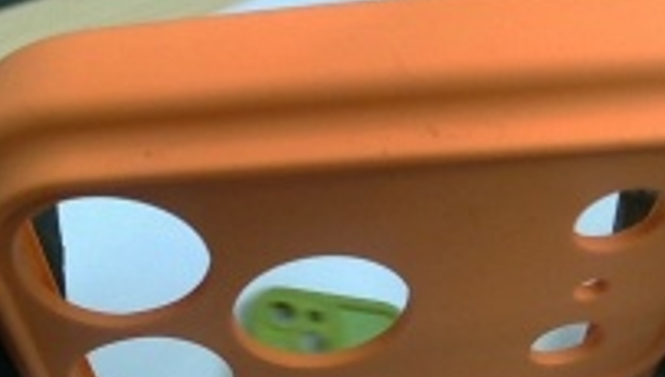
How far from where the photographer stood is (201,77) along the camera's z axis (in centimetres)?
5.4

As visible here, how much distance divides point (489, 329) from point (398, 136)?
0.029m

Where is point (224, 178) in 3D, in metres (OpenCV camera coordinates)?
(-0.009, -0.001, 0.056)

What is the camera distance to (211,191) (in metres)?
0.057

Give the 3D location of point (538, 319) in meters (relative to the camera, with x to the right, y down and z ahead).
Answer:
(0.021, 0.013, 0.075)

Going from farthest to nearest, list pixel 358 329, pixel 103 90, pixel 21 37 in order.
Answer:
pixel 21 37
pixel 358 329
pixel 103 90

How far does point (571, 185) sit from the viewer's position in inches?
2.39

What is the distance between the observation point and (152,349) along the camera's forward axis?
28.5 cm

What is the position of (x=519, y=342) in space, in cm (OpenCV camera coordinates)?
(2.0, 1.6, 7.8)

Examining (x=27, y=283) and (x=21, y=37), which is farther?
(x=21, y=37)

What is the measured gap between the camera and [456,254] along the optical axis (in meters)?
0.066

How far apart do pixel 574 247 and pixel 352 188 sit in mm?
23

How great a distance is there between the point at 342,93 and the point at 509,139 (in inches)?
0.53

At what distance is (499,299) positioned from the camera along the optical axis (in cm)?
7.2

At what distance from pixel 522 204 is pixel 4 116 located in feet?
0.141

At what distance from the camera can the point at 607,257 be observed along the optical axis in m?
0.069

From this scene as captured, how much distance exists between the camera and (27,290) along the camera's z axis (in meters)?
0.066

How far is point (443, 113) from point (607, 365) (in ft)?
0.141

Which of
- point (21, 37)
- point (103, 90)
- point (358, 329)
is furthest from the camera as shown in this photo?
point (21, 37)

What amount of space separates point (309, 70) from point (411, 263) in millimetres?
22

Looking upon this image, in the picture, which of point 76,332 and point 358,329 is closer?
point 76,332

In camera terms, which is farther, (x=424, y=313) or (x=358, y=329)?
(x=358, y=329)

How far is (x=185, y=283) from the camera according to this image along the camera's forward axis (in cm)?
31.3
